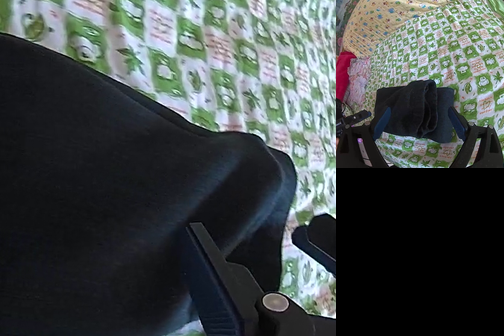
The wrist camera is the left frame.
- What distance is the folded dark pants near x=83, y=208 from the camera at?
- About 0.158 m
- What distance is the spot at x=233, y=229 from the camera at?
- About 0.212 m
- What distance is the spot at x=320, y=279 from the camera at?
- About 0.408 m
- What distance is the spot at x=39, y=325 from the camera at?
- About 0.141 m
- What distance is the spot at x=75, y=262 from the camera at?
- About 0.153 m
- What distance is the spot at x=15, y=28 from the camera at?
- About 0.217 m
